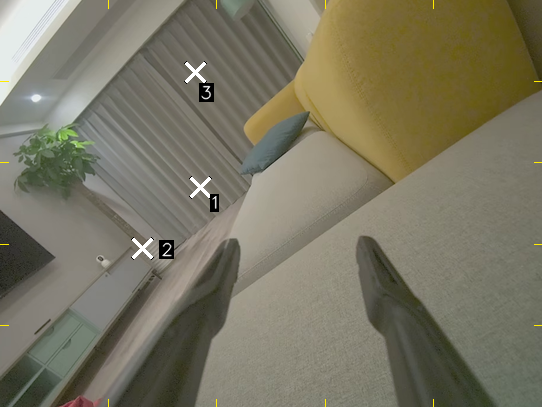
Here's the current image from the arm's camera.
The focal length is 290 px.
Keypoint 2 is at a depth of 11.6 feet.
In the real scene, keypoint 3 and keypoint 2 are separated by 7.2 feet, point to point.
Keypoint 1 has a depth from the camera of 13.3 feet.
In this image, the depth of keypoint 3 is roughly 11.9 feet.
